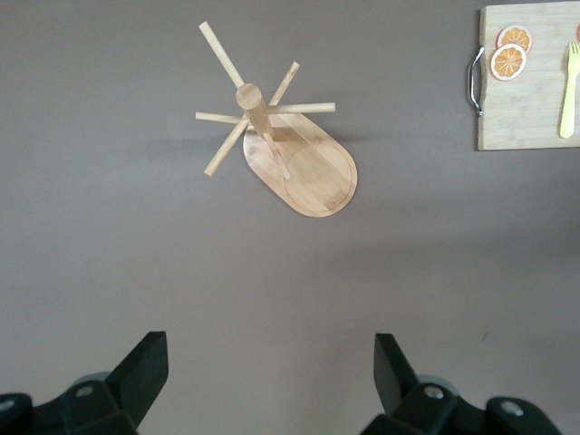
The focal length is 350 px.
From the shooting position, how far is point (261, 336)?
66.2 cm

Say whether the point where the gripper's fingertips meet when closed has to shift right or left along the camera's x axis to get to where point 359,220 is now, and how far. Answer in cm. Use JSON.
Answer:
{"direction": "right", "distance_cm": 13.1}

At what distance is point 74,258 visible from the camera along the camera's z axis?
638mm

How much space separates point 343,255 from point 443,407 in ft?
1.799

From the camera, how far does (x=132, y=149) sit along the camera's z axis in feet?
2.024

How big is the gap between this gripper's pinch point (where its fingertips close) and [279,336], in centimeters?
52.2

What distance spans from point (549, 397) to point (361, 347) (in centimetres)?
38.9

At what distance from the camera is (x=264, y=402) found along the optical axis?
0.679 metres

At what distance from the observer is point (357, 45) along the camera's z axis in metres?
0.602

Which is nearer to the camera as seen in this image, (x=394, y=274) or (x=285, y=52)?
(x=285, y=52)

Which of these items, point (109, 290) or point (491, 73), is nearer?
point (491, 73)

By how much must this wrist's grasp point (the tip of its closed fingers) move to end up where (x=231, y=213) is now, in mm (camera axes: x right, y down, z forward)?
(-100, -77, 469)

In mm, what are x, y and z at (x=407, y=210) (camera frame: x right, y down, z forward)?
(208, -19, 637)

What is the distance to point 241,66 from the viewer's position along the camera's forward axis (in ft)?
1.980

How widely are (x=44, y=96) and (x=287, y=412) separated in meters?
0.729

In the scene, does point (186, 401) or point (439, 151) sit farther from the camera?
point (186, 401)

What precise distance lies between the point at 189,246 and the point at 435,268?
1.491ft

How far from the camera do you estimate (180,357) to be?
0.665 m

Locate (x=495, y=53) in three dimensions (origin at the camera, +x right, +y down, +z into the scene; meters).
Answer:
(0.341, -0.282, 0.586)

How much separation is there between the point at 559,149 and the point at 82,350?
95.7 cm

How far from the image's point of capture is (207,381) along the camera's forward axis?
2.204 feet

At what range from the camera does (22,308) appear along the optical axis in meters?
0.648

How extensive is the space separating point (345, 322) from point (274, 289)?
0.149 meters

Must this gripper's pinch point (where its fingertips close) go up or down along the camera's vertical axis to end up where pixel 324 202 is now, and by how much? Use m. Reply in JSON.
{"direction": "up", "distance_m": 0.096}

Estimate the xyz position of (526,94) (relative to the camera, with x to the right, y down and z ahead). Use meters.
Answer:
(0.404, -0.218, 0.600)
